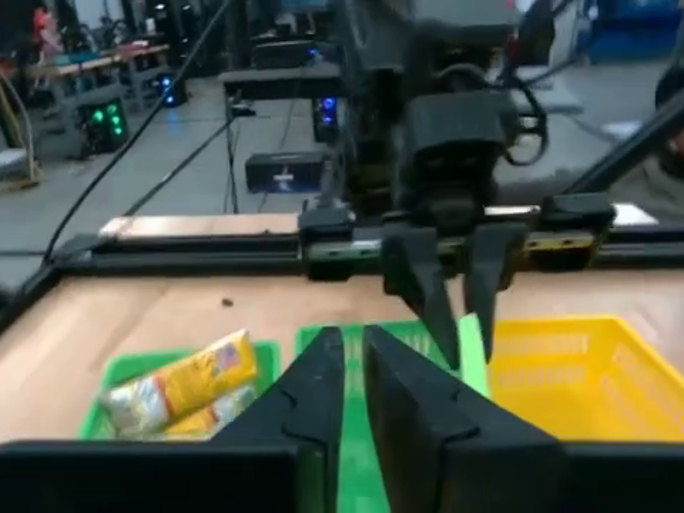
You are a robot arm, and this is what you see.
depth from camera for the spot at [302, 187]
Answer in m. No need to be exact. Roughly 3.3 m.
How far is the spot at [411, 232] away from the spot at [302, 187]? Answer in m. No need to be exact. Roughly 3.1 m.
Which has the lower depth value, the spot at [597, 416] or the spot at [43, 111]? The spot at [597, 416].
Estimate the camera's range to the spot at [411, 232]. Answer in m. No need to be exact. Roughly 0.3 m.
